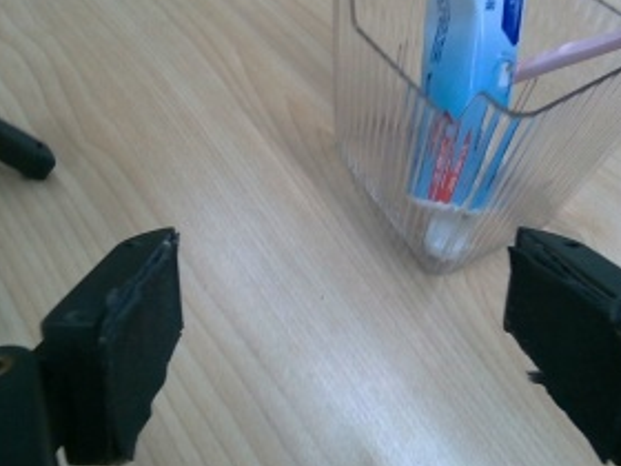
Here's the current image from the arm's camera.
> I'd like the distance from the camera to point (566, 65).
0.191 metres
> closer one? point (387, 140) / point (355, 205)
Point (387, 140)
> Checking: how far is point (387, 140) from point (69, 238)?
0.163 metres
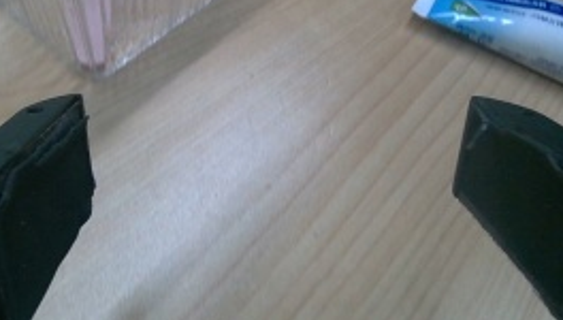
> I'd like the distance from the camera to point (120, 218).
0.165 metres
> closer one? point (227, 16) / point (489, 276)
Point (489, 276)
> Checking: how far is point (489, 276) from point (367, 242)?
0.049 metres
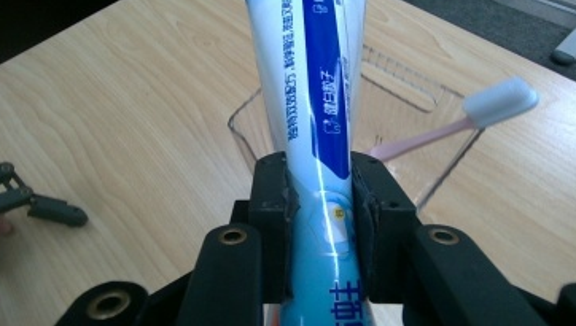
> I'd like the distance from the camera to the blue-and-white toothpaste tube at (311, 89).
0.092 metres
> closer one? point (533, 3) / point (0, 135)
Point (0, 135)
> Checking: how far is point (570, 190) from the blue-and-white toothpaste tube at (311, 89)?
0.280 metres
